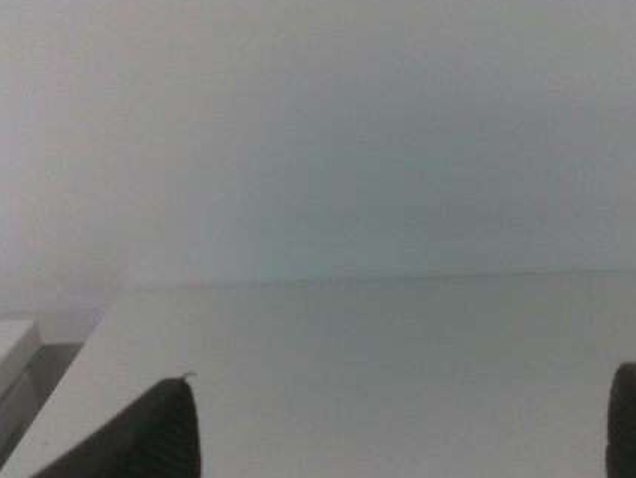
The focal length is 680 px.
The camera is separated from the point at x=163, y=144 by 616 mm.
The camera sees the point at x=259, y=51 at a depth of 584 mm.
The direct distance between the point at x=259, y=51 and the point at x=391, y=295 works out to 246 mm.
The distance from the point at x=184, y=339 to the point at x=96, y=2 is 285 mm.
